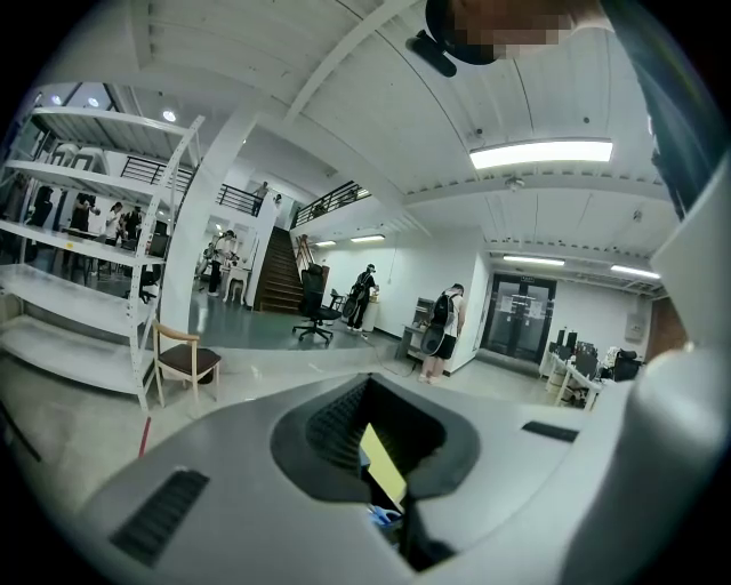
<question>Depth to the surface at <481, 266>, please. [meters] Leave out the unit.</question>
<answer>3.10</answer>
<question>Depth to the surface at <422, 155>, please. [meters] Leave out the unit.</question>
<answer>1.63</answer>
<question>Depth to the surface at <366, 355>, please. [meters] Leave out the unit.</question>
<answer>2.62</answer>
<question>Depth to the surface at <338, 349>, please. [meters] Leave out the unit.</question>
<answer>2.25</answer>
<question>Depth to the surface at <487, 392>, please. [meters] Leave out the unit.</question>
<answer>2.20</answer>
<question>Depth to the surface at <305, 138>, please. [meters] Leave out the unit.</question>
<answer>1.43</answer>
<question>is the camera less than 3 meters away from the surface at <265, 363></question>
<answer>yes</answer>
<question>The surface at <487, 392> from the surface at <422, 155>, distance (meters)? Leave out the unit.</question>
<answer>3.49</answer>
